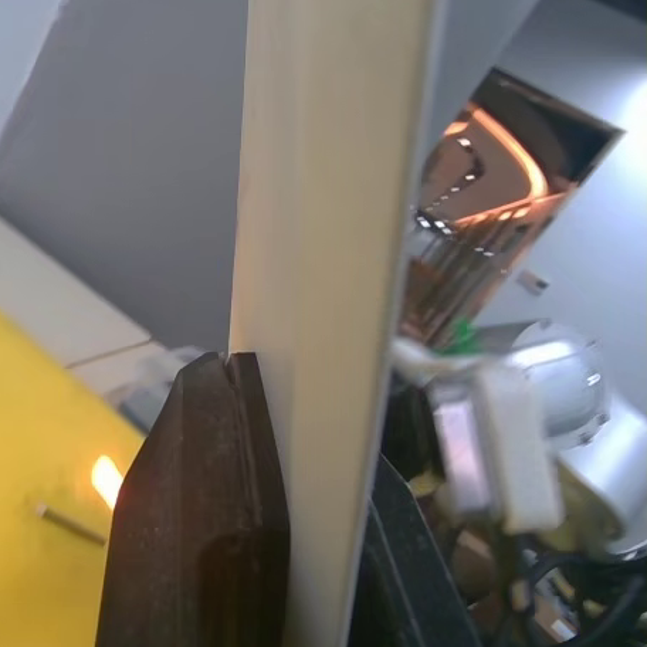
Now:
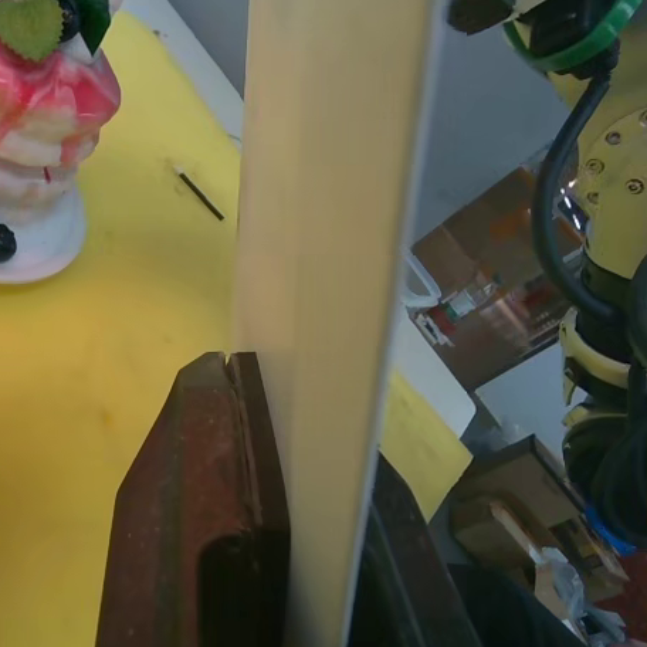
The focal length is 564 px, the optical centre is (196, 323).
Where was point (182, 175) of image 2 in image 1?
[46, 512]
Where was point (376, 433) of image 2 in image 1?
on the gripper
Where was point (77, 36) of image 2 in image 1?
out of view
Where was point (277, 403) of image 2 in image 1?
on the gripper
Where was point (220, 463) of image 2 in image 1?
on the gripper
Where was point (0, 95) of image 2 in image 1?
out of view
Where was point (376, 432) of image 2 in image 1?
on the gripper
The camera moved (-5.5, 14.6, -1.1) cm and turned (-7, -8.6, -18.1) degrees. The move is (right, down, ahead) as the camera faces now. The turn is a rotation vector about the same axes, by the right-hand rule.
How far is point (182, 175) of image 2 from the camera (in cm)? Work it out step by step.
Same point in image 1: (46, 512)
Lens distortion: small
Corrected for the turn = (46, 512) rotated by (7, 8.6, 18.1) degrees = (98, 395)
Disparity in y = 395 - 175 = 220 px
Pixels from centre = 395 - 323 = 72 px
Depth = (focal length * move down - pixels from centre * move ahead) / disparity = (564 * 14.6 - 72 * (-1.1)) / 220 = (8234.4 - (-79.2)) / 220 = 8313.6 / 220 = 37.8 cm
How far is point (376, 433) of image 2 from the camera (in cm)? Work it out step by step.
Same point in image 1: it moves with the camera, so can't triangulate
Depth by eye ~ 5.0 cm
